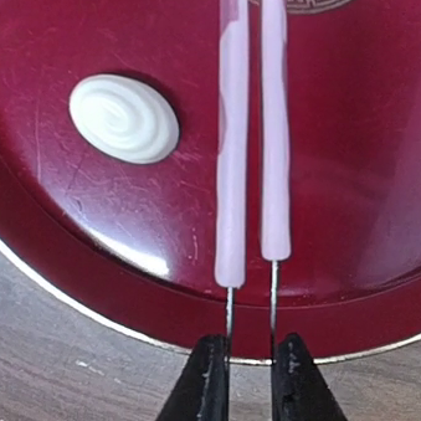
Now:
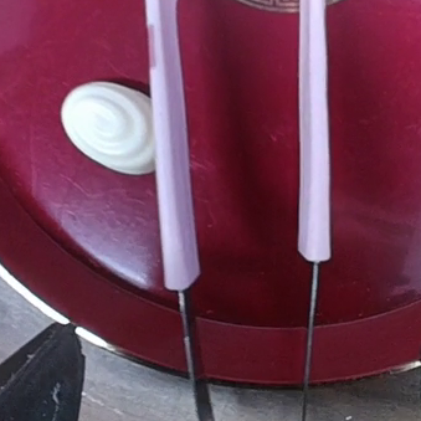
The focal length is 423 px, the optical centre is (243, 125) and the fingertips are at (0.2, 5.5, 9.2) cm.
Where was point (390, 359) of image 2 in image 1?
[368, 342]
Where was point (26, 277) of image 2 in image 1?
[32, 259]
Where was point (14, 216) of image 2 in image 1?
[20, 201]
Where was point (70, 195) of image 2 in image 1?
[75, 181]
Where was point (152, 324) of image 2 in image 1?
[150, 302]
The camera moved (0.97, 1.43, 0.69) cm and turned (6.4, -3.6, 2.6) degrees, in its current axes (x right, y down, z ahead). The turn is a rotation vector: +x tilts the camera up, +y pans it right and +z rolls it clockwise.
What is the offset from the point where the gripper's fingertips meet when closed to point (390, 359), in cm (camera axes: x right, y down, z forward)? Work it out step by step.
In image 1: (368, 342)
Lens distortion: too large to triangulate
Estimated depth ~ 10.4 cm
Right of the camera ~ 4.3 cm
Down from the camera ~ 6.8 cm
From the fingertips = (right, down, depth) - fingertips = (4.3, 6.8, 10.4) - (0.2, 5.5, 9.2) = (4.1, 1.3, 1.2) cm
Between the fingers? maybe
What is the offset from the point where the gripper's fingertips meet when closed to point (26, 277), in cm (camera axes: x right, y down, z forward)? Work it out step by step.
In image 1: (32, 259)
Lens distortion: noticeable, but triangulation still works here
With the camera's turn undone = (32, 259) rotated by (-6.4, 3.6, -2.6) degrees = (63, 317)
Disparity in y = 317 - 277 = 40 px
Pixels from centre = 317 - 125 = 192 px
Depth = (focal length * move down - pixels from centre * move ahead) / disparity = (423 * 1.43 - 192 * 0.69) / 40 = (604.89 - 132.48) / 40 = 472.41 / 40 = 11.8 cm
Right of the camera ~ -7.0 cm
Down from the camera ~ 4.9 cm
From the fingertips = (right, down, depth) - fingertips = (-7.0, 4.9, 11.8) - (0.2, 5.5, 9.2) = (-7.2, -0.6, 2.6) cm
Between the fingers? no
